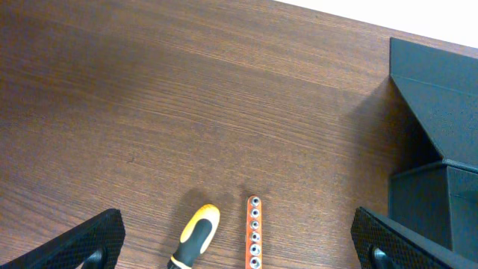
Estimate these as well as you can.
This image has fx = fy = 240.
| claw tip to the screwdriver seen at (202, 227) distance (mm) | 169 |
